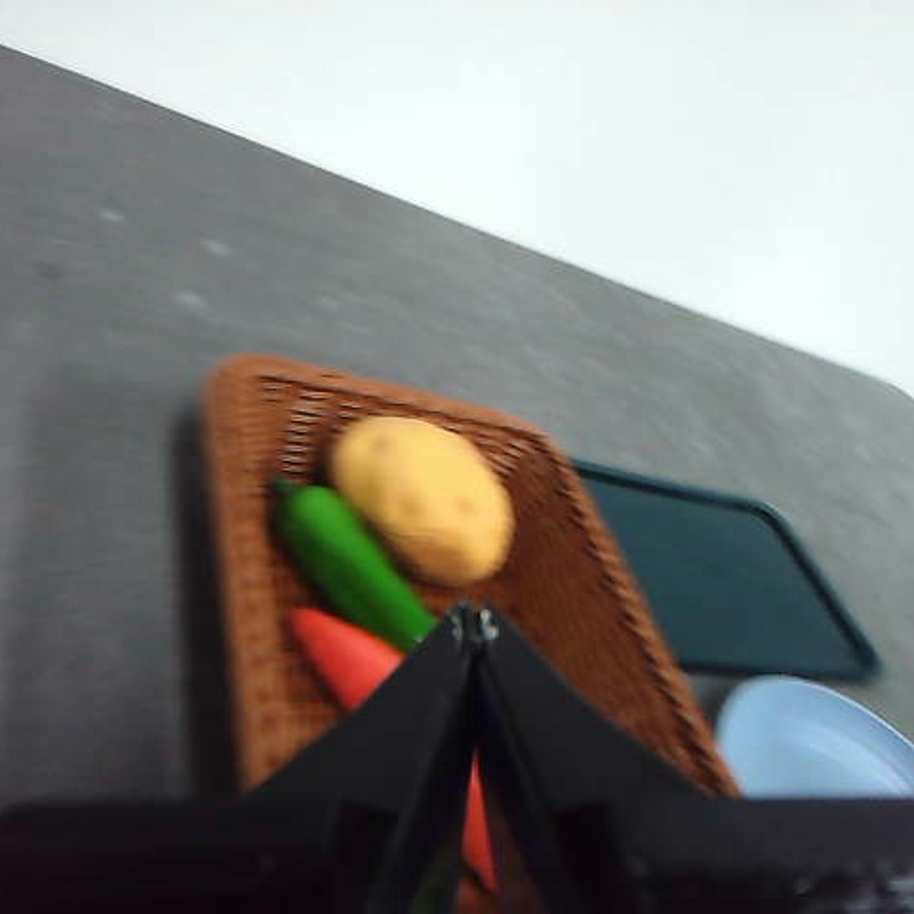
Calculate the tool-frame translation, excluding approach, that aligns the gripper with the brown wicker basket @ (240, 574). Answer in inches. You'd move 3.2 inches left and 2.7 inches down.
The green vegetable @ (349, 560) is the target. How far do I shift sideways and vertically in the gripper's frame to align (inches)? The in-plane displacement from the gripper axis to the green vegetable @ (349, 560) amounts to 2.1 inches left and 3.8 inches down.
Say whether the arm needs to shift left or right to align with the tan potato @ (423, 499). Confirmed: left.
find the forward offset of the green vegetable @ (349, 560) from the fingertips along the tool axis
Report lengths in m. Roughly 0.221 metres ahead of the tips.
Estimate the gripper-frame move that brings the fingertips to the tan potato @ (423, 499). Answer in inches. The fingertips will meet the tan potato @ (423, 499) after a gripper-frame move of 0.9 inches left, 3.2 inches down and 9.7 inches forward.
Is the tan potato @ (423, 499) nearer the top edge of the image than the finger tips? Yes.
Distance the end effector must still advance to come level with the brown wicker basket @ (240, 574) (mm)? Approximately 157 millimetres.
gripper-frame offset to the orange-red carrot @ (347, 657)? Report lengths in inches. You'd move 2.0 inches left, 4.7 inches down and 7.1 inches forward.
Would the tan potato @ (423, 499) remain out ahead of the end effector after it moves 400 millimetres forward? No
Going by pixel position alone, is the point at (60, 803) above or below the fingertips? In the image, the point at (60, 803) is below the fingertips.
